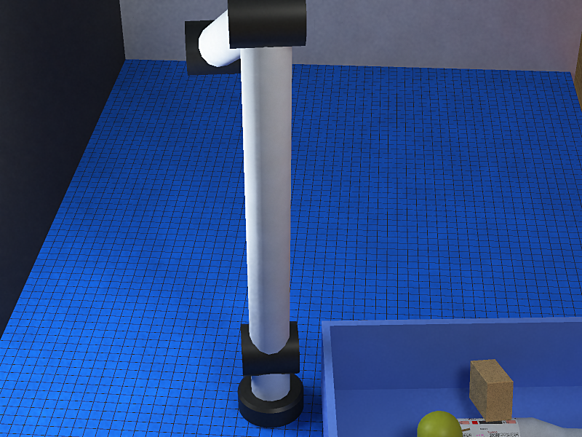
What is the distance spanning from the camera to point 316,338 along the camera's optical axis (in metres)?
1.631

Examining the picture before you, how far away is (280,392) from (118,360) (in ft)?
0.879

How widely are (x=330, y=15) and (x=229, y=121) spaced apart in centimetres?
33.6

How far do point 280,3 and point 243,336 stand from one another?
524mm

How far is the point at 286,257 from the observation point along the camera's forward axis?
1.310m

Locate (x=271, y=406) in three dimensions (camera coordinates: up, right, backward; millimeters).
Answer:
(-250, -26, -1465)

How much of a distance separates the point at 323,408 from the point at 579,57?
2.727 m

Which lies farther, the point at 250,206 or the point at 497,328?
the point at 497,328

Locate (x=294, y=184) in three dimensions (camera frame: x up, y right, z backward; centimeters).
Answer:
(6.1, 0.6, -197.7)

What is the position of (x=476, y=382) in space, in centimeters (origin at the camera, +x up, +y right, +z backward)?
(-21.2, 24.2, -143.0)

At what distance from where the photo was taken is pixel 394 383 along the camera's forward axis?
1.531 meters

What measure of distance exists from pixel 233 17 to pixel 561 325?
0.686 metres

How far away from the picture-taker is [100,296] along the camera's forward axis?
1716 mm

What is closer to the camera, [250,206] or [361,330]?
[250,206]

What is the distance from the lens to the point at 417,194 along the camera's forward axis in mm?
1949

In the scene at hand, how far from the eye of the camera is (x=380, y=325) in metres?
1.470

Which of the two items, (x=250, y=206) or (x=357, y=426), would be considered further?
(x=357, y=426)

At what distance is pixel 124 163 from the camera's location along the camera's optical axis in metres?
2.040

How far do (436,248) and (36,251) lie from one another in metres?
0.656

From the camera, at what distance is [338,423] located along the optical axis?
1.483 meters

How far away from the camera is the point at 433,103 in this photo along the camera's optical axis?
2.223 metres
